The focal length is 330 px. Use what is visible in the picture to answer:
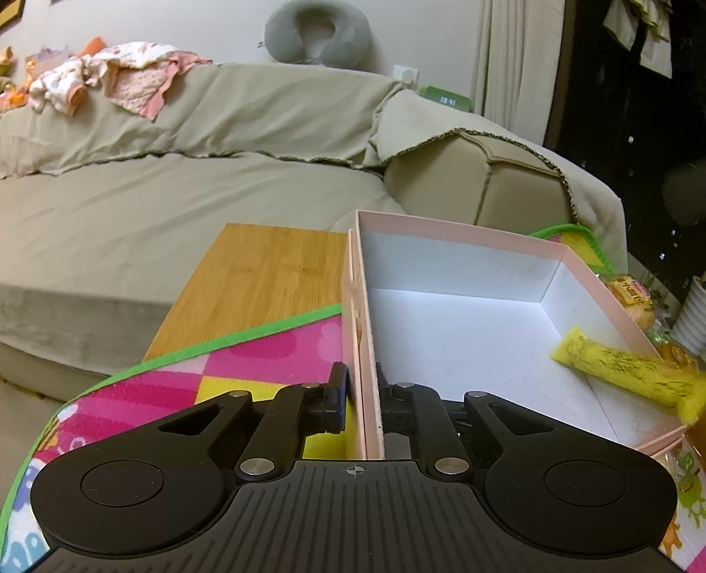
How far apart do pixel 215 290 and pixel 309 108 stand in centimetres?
72.7

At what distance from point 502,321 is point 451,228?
0.08 m

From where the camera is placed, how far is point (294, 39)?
2.513 ft

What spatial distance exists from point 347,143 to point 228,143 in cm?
33.2

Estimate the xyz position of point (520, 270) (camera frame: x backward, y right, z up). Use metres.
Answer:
(-0.245, 0.135, 0.016)

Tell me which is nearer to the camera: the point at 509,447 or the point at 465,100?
the point at 509,447

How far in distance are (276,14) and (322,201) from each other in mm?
713

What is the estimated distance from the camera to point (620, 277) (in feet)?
0.90

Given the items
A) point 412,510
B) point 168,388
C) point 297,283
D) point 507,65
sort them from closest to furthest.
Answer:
point 412,510 → point 168,388 → point 297,283 → point 507,65

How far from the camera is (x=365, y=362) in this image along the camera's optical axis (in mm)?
118

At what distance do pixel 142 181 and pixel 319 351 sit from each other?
2.078ft

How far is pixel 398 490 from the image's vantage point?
2.09 inches

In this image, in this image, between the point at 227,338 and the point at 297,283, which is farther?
the point at 297,283

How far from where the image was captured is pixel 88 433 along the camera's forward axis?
0.12 meters

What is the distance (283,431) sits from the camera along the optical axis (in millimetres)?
70

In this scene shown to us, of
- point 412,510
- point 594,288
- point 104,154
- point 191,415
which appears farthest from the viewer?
point 104,154

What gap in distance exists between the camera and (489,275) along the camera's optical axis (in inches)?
9.75

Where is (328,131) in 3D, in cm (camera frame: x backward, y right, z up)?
(-82.4, -7.0, 43.0)

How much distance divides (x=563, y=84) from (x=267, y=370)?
841 mm

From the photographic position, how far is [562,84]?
54.7cm

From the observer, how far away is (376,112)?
80.0 centimetres

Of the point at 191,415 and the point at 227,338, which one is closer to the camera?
the point at 191,415

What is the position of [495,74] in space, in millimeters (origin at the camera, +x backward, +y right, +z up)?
(-659, 364, 555)
